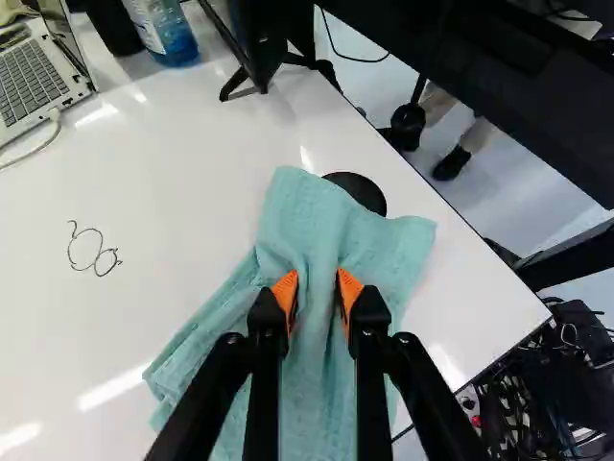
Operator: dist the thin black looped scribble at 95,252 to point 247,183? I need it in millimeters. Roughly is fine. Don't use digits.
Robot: one hundred sixty-nine millimetres
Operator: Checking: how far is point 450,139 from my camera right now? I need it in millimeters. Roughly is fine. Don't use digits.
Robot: one thousand three hundred twenty-three millimetres
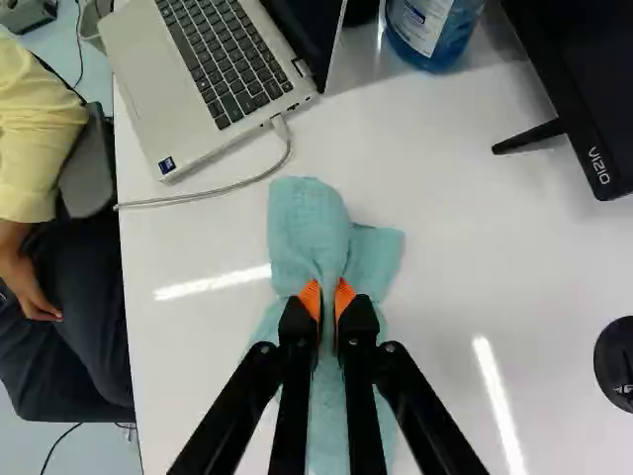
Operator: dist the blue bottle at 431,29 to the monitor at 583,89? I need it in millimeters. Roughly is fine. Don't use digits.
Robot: one hundred forty-seven millimetres
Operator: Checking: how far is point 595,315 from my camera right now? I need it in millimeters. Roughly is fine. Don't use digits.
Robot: two hundred nineteen millimetres
